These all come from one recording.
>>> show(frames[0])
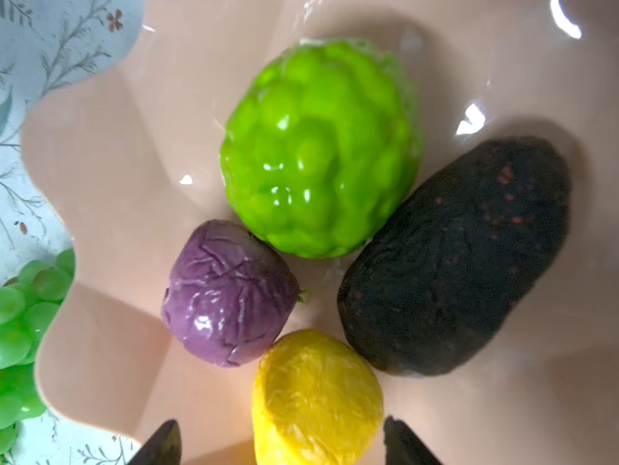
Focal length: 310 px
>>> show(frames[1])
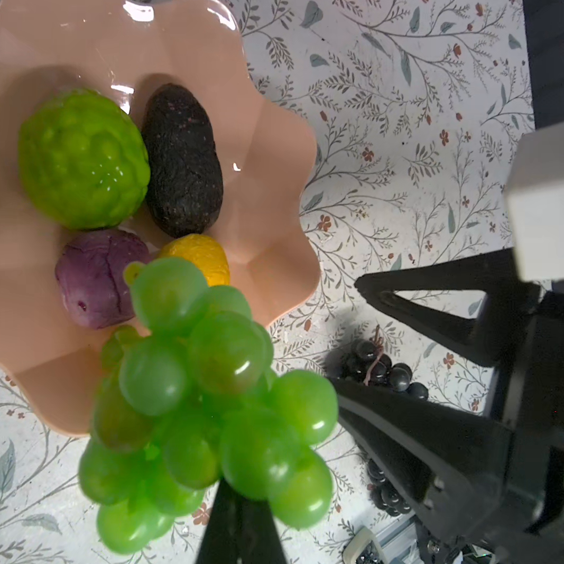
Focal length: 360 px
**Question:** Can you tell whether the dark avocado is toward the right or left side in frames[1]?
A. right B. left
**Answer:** B.

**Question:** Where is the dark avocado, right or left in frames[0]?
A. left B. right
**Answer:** B.

